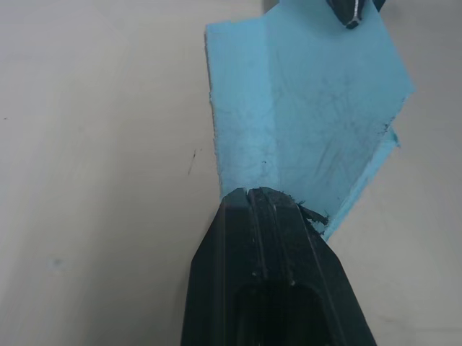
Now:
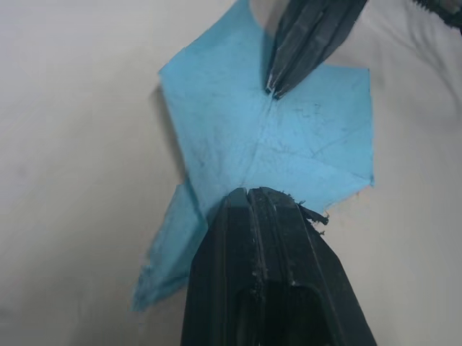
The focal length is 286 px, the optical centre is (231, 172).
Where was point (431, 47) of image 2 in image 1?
out of view
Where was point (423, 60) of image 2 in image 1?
out of view
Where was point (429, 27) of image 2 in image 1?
out of view
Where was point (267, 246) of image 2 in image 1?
on the gripper
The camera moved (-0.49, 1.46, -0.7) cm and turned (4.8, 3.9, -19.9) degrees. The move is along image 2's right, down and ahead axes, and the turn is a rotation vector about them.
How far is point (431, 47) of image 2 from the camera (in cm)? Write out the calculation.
Same point in image 1: out of view, so can't triangulate
Estimated depth ≈ 21.6 cm
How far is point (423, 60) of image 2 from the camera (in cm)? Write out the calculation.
Same point in image 1: out of view, so can't triangulate
Estimated depth ≈ 20.2 cm
